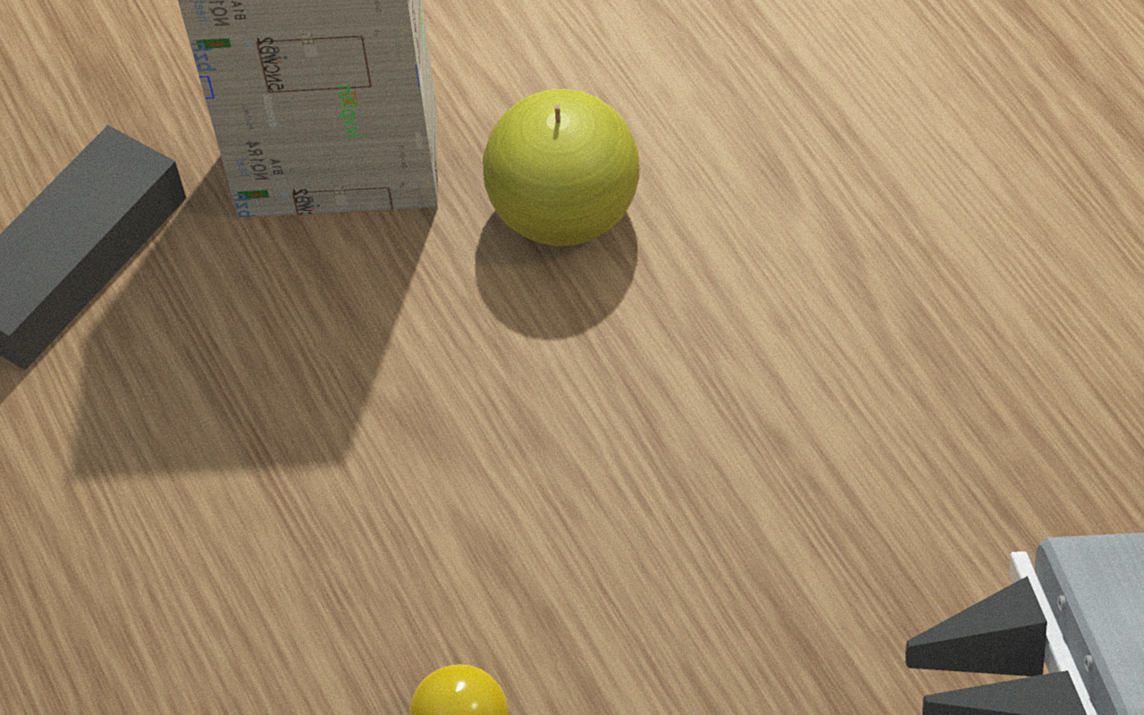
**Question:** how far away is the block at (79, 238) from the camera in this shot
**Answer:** approx. 98.2 cm

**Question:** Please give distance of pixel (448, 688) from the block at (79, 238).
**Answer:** approx. 29.5 cm

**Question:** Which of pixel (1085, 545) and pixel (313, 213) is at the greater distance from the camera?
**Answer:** pixel (313, 213)

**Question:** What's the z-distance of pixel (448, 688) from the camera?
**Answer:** approx. 83.9 cm

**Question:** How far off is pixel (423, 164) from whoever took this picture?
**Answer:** approx. 99.1 cm

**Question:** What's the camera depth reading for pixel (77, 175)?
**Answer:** approx. 100.2 cm

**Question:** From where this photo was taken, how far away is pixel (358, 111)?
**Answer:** approx. 95.8 cm

